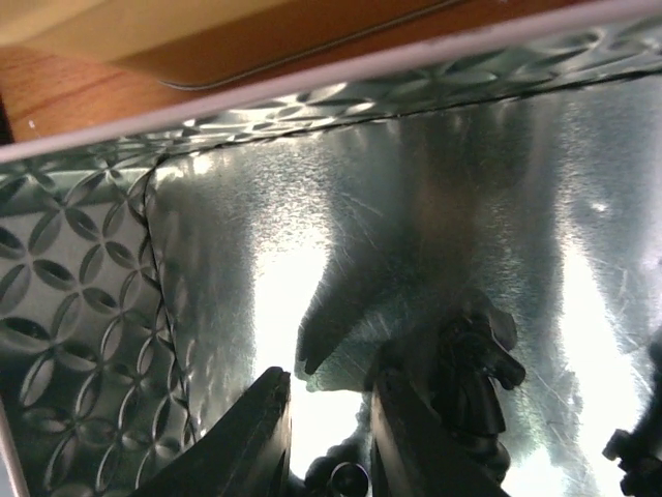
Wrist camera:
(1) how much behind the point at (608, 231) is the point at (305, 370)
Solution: 1.0 inches.
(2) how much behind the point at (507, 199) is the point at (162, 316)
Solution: 1.1 inches.
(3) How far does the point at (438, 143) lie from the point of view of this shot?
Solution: 3.2 inches.
